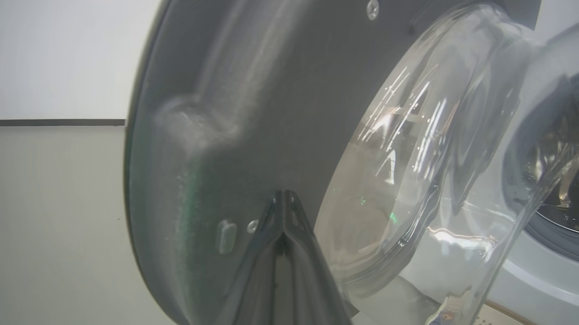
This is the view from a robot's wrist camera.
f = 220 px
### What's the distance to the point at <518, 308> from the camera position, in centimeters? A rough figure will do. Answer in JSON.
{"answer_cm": 40}

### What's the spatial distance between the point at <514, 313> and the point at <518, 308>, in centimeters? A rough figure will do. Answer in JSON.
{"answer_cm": 2}

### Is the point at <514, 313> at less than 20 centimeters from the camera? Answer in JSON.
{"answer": false}

